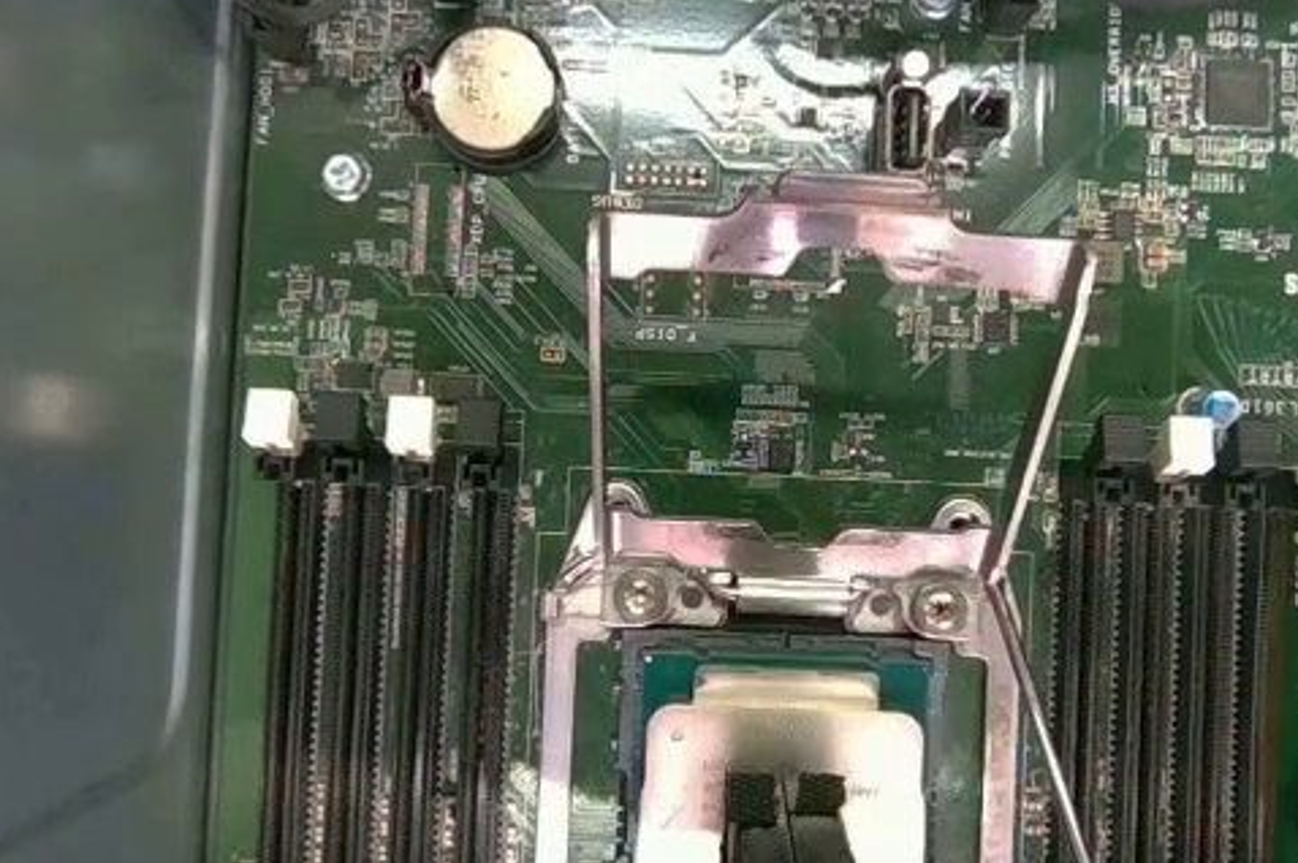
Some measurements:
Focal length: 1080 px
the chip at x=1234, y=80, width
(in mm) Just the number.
11

